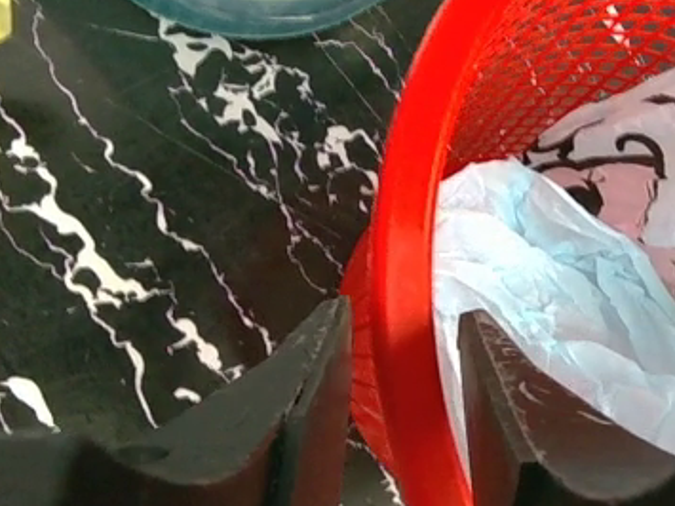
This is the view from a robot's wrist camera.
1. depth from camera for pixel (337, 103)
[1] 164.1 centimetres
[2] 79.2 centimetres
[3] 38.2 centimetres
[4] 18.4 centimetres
3
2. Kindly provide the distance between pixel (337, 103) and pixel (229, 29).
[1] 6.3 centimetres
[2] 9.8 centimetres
2
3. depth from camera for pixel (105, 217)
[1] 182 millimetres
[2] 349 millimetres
2
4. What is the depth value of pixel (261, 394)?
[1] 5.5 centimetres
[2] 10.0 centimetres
2
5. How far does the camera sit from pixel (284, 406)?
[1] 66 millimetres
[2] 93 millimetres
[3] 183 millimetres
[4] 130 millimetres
2
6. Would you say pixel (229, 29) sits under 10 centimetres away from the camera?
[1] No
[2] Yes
1
